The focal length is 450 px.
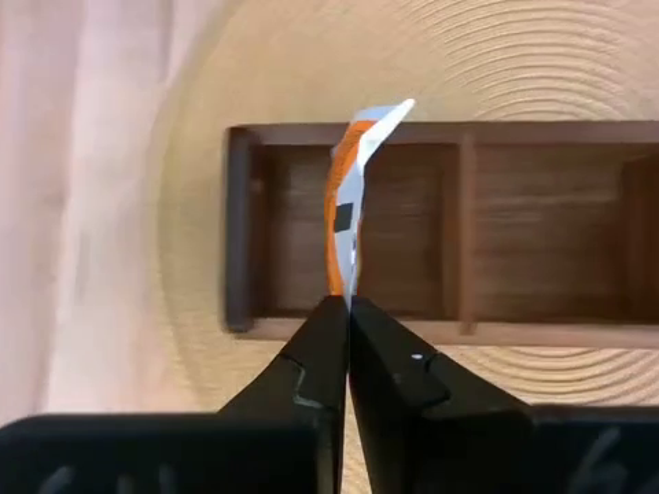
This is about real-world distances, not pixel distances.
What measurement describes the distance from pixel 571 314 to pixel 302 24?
7.06 inches

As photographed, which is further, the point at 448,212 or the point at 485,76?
the point at 485,76

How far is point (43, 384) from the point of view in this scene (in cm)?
21.2

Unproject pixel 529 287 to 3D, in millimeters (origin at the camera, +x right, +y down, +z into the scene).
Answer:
(86, 18, 197)

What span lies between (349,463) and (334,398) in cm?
16.7

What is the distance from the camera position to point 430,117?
209mm

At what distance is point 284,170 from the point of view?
7.95 inches

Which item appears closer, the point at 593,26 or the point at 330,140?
the point at 330,140

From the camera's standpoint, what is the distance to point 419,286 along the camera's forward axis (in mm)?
198

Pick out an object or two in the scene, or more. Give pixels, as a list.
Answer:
- orange tea sachet (352, 192)

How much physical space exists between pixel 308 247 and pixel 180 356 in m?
0.080

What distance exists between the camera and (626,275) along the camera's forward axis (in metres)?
0.190

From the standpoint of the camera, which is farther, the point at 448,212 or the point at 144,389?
the point at 144,389

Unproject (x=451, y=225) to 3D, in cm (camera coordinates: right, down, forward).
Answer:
(4.8, -0.8, 17.8)

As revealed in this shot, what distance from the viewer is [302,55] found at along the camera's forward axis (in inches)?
8.34

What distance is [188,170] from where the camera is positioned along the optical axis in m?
0.212

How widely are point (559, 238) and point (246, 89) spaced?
0.157 meters

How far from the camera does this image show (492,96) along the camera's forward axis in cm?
20.9
